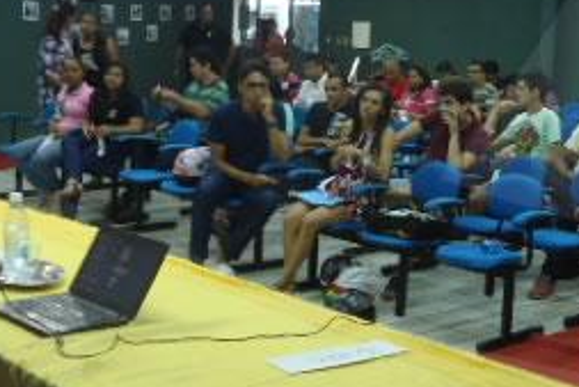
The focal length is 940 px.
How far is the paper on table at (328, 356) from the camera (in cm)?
216.0
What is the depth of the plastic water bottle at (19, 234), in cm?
292.6
